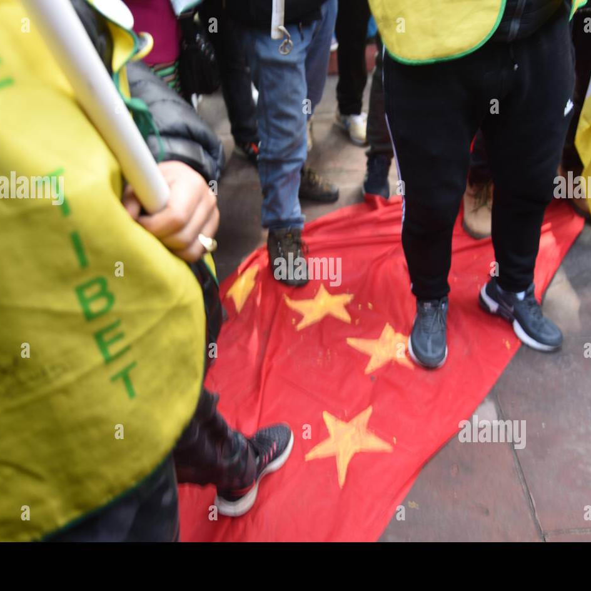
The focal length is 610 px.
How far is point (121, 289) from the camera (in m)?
0.762
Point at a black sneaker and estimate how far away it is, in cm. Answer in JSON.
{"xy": [267, 463], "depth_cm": 154.4}
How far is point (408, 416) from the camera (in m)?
1.663
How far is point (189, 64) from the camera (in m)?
1.902
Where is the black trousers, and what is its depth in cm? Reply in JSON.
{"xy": [511, 139], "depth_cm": 144.3}
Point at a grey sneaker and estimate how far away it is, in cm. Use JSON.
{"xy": [521, 316], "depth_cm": 181.1}
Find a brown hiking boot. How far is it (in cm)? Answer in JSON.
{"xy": [478, 209], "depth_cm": 220.2}
